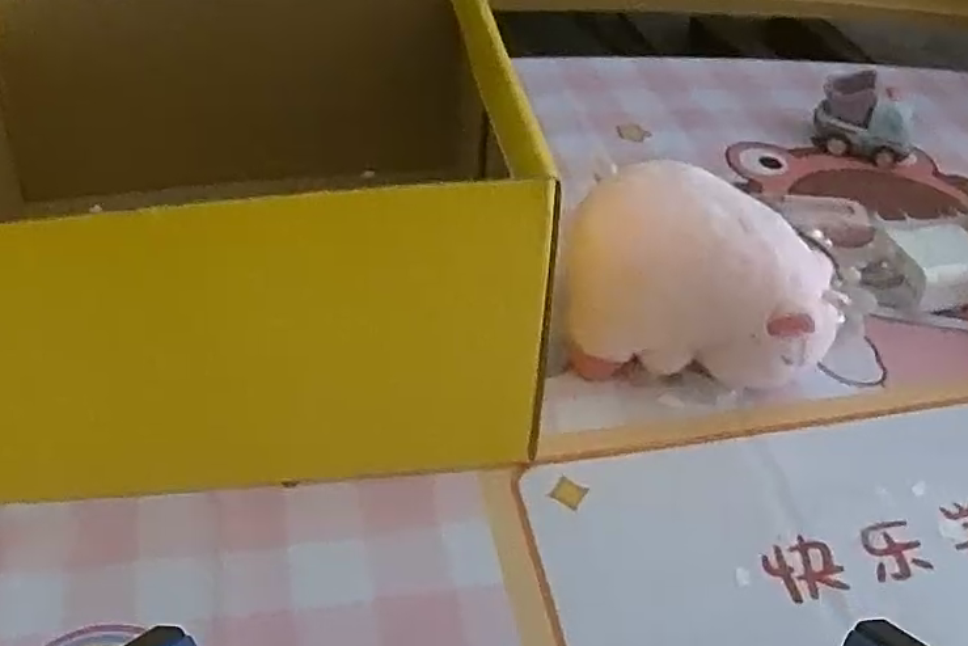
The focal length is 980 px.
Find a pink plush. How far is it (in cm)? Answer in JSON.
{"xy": [677, 269], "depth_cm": 34.9}
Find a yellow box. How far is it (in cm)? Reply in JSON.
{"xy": [241, 227], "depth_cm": 26.7}
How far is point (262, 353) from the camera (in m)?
0.30
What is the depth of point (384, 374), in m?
0.31
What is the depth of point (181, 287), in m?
0.28
